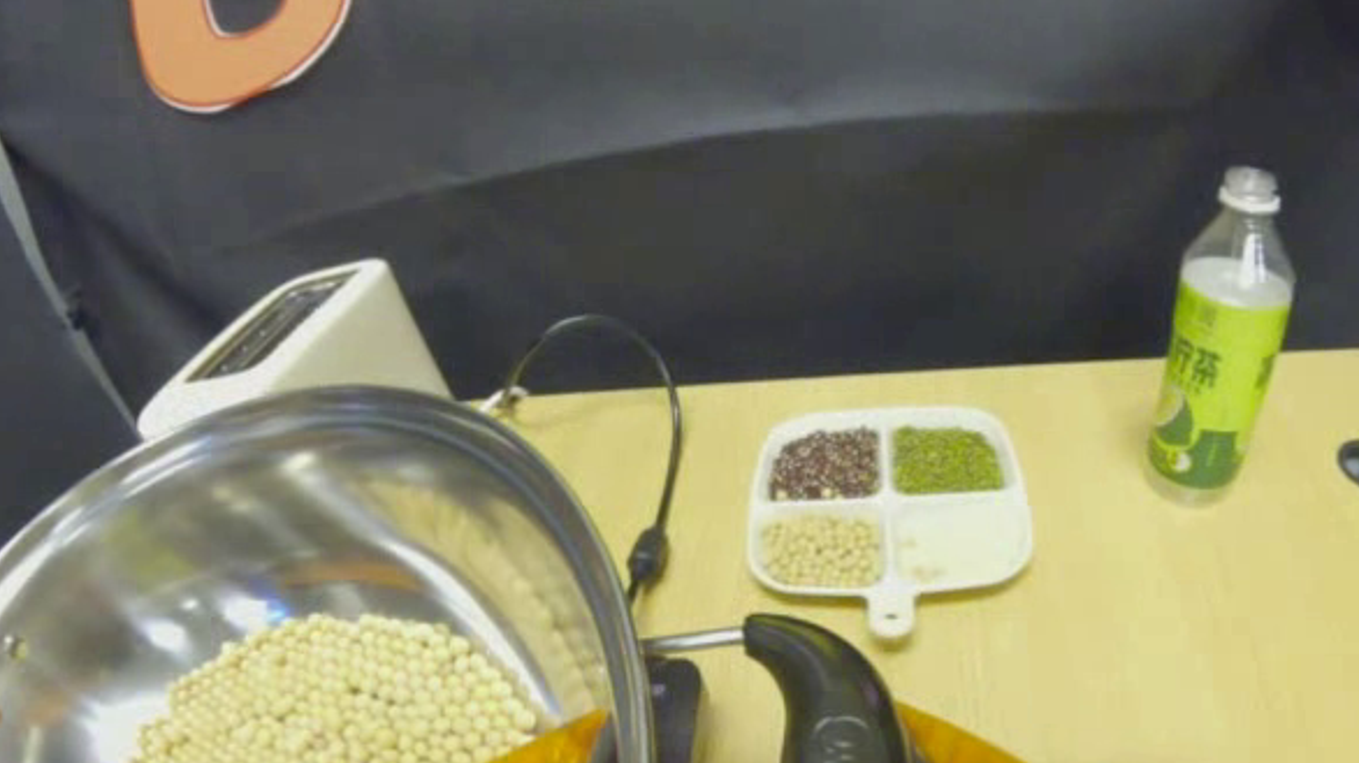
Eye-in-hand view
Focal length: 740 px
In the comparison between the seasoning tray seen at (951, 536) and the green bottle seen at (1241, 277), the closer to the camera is the green bottle.
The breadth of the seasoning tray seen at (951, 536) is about 16.2 centimeters.
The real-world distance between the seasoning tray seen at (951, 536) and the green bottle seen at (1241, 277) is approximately 22.3 centimeters.
